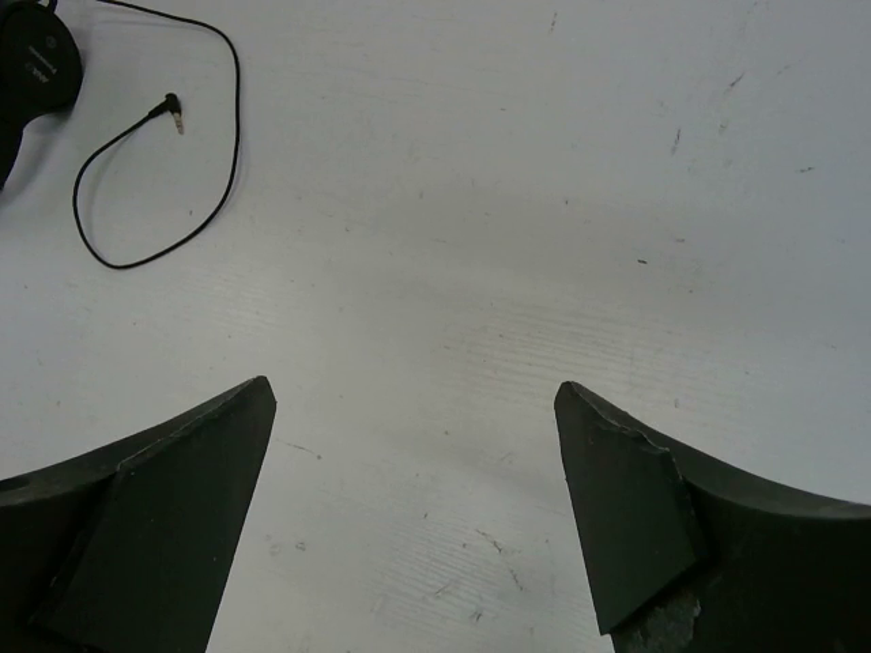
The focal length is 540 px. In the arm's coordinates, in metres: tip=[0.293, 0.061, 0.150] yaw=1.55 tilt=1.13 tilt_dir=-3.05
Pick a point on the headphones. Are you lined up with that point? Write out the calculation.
Headphones: at (41, 60)
Going straight down, the gripper lands at: (481, 424)
Offset right in the image ~ -0.292 m
Offset up in the image ~ 0.242 m
Image right, in the arm's axes = (cos(yaw), sin(yaw)) = (cos(1.55), sin(1.55)) = (0.021, 1.000)
Image up, in the arm's axes = (-sin(yaw), cos(yaw)) = (-1.000, 0.021)
Move = offset right * image right + offset up * image up = -0.292 * (0.021, 1.000) + 0.242 * (-1.000, 0.021) = (-0.248, -0.287) m
New position = tip + move = (0.293, 0.061) + (-0.248, -0.287) = (0.045, -0.226) m
Length of the move = sqrt((-0.248)**2 + (-0.287)**2) = 0.379 m
Lined up (within 0.02 m)? 0.379 >= 0.02, so no
